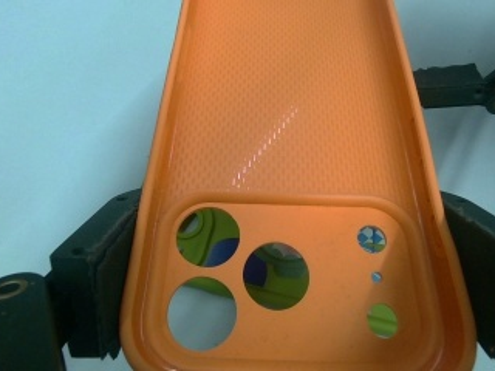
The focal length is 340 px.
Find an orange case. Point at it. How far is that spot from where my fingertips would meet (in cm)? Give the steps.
Where the fingertips would meet: at (283, 207), depth ~ 11.4 cm
Orange case: at (290, 142), depth ~ 9.1 cm
Forward = object depth - fingertip depth = 9.1 - 11.4 = -2.3 cm
Right of the fingertips ~ 0.0 cm
Down from the fingertips ~ -1.9 cm
Distance = sqrt(forward**2 + right**2 + down**2) = sqrt((-2.3)**2 + 0.0**2 + (-1.9)**2) = 3.0 cm
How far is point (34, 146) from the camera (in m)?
0.189
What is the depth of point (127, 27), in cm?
23.1
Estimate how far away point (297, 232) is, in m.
0.080
